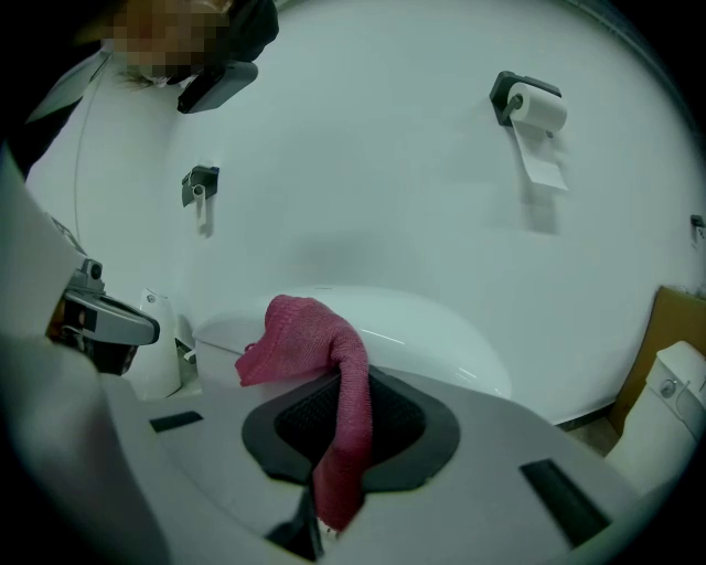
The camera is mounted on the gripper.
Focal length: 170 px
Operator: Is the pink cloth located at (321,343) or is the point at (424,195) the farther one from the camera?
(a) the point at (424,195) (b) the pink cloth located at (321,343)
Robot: a
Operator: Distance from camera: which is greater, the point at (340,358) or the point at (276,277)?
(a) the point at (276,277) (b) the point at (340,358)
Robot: a
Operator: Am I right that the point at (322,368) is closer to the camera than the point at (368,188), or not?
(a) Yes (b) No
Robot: a
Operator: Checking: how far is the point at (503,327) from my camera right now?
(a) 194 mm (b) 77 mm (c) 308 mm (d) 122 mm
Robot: c
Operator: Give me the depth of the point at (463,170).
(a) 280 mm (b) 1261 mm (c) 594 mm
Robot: a
